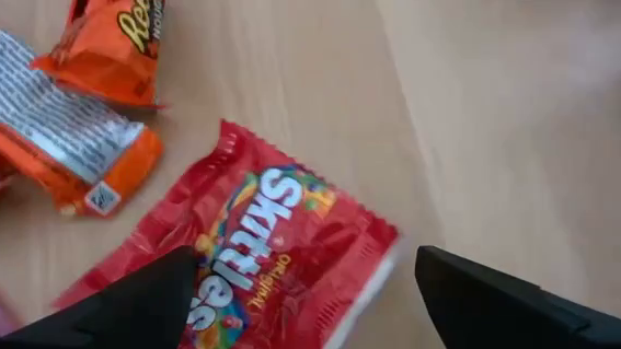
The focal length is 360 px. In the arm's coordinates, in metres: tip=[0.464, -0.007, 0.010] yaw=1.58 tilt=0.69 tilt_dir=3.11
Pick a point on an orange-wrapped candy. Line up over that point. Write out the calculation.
Orange-wrapped candy: at (101, 64)
Going straight down, the gripper lands at: (306, 260)
Error right in the picture ≈ -0.064 m
Error up in the picture ≈ 0.056 m
Picture right, in the arm's axes = (cos(yaw), sin(yaw)) = (cos(1.58), sin(1.58)) = (-0.009, 1.000)
Picture up, in the arm's axes = (-sin(yaw), cos(yaw)) = (-1.000, -0.009)
Move = error right × picture right + error up × picture up = -0.064 × (-0.009, 1.000) + 0.056 × (-1.000, -0.009) = (-0.055, -0.065) m
New position = tip + move = (0.464, -0.007) + (-0.055, -0.065) = (0.409, -0.072) m
Length of the move = √((-0.055)² + (-0.065)²) = 0.085 m
Already lined up (within 0.02 m)? 0.085 ≥ 0.02, so no
